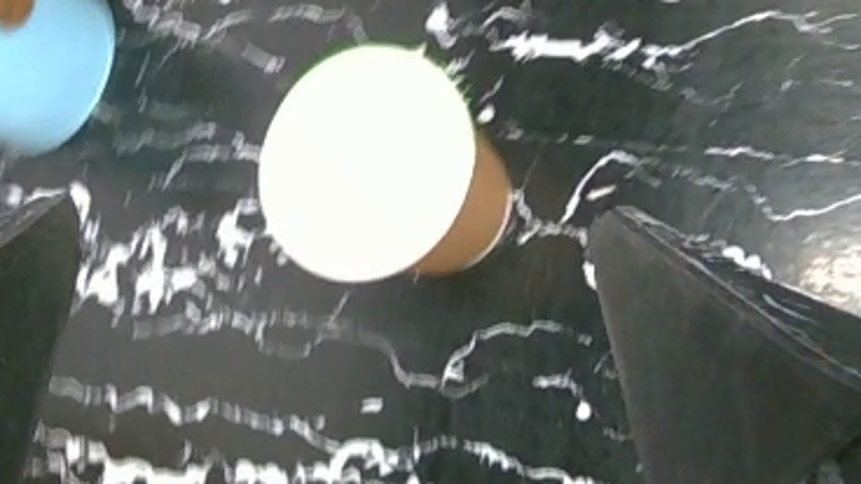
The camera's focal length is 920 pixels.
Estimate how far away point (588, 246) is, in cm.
39.0
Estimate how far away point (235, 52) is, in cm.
50.5
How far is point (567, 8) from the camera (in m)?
0.423
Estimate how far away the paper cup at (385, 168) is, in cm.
35.8
